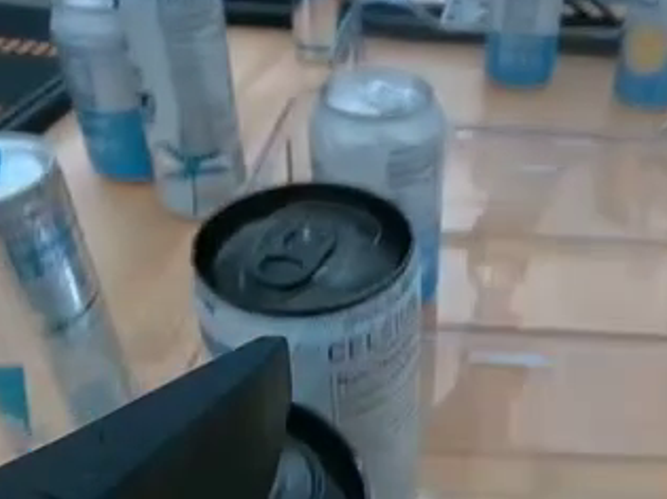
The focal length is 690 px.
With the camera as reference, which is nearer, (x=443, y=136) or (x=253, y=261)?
(x=253, y=261)

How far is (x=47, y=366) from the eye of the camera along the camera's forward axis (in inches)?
10.96

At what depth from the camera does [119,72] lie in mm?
462

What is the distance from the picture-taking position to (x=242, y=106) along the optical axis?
2.046 ft

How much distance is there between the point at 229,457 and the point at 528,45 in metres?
0.595

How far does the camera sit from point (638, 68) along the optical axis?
0.576m

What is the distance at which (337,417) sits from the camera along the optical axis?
0.169m

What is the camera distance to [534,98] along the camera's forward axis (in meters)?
0.617

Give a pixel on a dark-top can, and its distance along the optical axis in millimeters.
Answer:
(310, 373), 161 millimeters

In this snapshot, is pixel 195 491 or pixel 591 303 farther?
pixel 591 303

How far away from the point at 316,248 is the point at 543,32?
0.509 metres

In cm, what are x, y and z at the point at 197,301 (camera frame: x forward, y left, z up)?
(16.9, 3.1, -1.2)

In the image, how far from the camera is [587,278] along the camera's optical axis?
1.331ft

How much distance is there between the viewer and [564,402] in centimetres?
33.0

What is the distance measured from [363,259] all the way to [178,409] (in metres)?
0.094

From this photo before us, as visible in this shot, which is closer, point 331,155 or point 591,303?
point 331,155

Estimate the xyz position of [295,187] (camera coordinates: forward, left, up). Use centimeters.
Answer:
(19.1, 0.9, 1.7)

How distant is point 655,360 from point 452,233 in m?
0.158
